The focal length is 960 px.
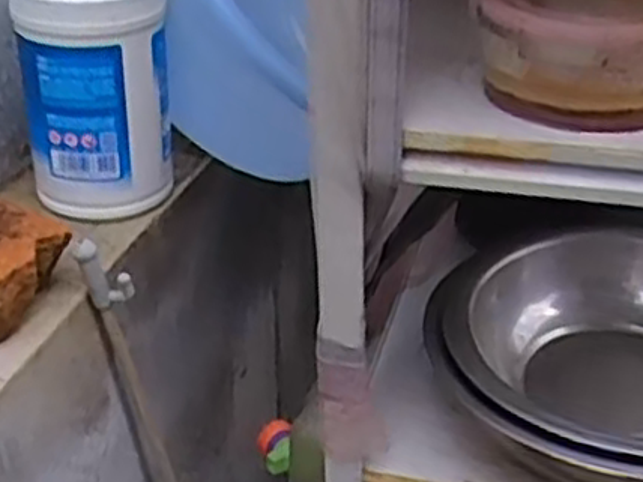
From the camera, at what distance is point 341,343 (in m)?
0.647

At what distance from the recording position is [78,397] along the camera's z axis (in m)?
0.609

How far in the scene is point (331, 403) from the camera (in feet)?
2.205

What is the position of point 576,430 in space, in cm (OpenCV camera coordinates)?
(16.3, 12.2, 61.8)

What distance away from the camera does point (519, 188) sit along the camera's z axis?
56.7cm

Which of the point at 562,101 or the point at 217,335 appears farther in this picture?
the point at 217,335

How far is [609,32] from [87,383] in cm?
37.7

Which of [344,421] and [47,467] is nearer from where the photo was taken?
[47,467]

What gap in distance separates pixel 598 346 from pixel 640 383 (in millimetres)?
44

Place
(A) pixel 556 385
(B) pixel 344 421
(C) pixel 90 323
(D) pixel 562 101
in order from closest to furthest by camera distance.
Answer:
(D) pixel 562 101, (C) pixel 90 323, (B) pixel 344 421, (A) pixel 556 385

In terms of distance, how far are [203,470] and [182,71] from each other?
1.143 ft

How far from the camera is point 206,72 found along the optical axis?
2.251 ft

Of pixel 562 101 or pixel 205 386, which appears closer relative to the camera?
pixel 562 101

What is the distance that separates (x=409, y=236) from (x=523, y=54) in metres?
0.243

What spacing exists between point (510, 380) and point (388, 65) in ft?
0.866

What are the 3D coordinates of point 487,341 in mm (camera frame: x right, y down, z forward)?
(120, 73, 701)

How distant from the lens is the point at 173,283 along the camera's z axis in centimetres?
72.9

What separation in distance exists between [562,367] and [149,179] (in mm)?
373

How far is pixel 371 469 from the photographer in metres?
0.716

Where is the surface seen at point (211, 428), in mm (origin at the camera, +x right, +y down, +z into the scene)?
(-97, 166, 840)

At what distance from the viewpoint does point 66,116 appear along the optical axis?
640 millimetres

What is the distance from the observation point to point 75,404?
605mm

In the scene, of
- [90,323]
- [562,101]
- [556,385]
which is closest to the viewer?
[562,101]
